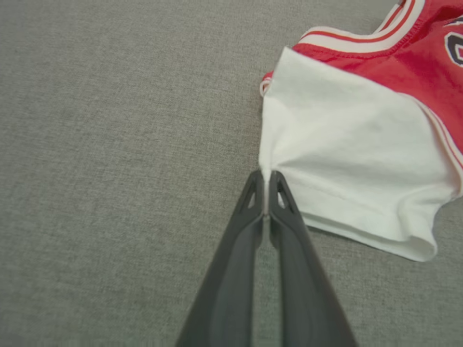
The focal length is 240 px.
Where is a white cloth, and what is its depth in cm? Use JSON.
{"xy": [352, 146], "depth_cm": 12.4}
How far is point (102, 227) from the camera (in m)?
0.114
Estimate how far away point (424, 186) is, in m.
0.140
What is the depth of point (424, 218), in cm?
13.4
